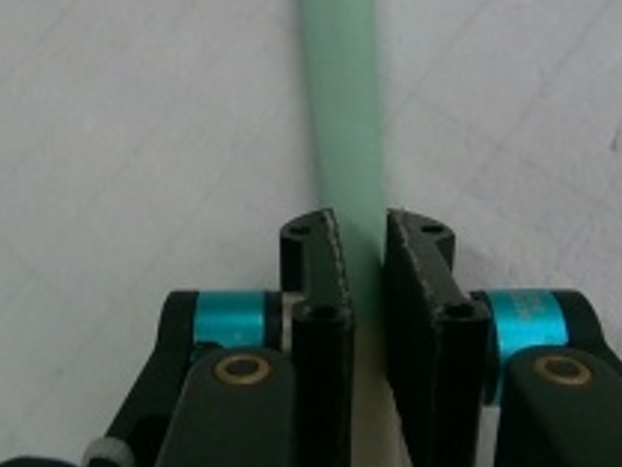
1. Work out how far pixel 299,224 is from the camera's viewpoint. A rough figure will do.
9 cm.
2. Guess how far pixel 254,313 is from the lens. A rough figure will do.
8 cm.
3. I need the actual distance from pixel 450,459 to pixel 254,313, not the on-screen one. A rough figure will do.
3 cm.
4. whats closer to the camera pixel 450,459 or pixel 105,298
Pixel 450,459.
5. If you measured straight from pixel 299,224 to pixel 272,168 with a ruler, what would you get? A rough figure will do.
3 cm.
